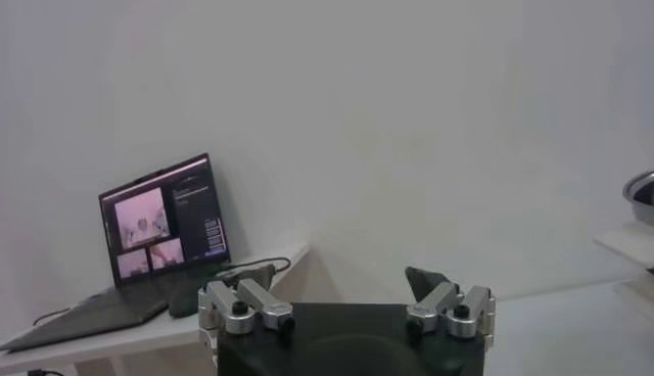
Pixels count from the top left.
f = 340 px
In camera coordinates, the laptop at (164, 221) has a depth of 83.2 centimeters.
The camera sees the spot at pixel (3, 279) at a depth of 110.1 centimeters.
The camera is separated from the spot at pixel (148, 178) by 84.8 centimeters.
Depth comparison of the spot at pixel (534, 72) and the spot at pixel (29, 239): the farther is the spot at pixel (29, 239).
Relative to the camera, the spot at pixel (18, 288) sits at a depth of 107.8 centimeters.
